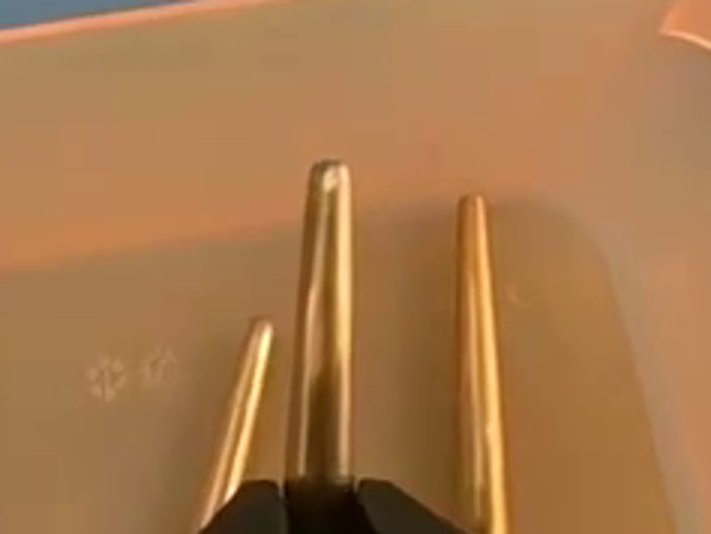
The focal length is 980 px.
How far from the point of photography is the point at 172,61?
122 millimetres

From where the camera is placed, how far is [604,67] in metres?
0.14

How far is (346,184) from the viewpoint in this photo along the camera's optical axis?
0.17m

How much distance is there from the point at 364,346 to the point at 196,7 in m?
0.08

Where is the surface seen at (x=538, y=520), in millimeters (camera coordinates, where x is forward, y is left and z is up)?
(169, -31, -44)

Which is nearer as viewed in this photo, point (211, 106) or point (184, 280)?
point (211, 106)

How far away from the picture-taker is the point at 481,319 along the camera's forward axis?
173 mm

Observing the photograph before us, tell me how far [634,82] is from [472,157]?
30 millimetres

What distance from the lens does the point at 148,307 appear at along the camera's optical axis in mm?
172

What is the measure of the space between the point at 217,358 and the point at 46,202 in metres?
0.04

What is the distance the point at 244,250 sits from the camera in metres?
0.18

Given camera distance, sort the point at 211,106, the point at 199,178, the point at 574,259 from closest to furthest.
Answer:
the point at 211,106 < the point at 199,178 < the point at 574,259

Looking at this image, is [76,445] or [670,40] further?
[76,445]

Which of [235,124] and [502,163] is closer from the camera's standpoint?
[235,124]

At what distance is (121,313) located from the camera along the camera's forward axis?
17.1cm

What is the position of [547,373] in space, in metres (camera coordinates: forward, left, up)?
(0.175, -0.033, -0.019)

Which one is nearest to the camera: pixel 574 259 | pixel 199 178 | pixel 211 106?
pixel 211 106

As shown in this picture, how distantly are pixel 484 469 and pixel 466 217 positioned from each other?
0.145 ft

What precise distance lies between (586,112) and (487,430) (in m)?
0.05

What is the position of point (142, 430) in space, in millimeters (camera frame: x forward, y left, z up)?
(166, 37, -28)

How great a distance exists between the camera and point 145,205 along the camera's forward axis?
0.16 m

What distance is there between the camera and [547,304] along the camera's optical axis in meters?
0.18

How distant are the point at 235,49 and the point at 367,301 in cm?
6.3
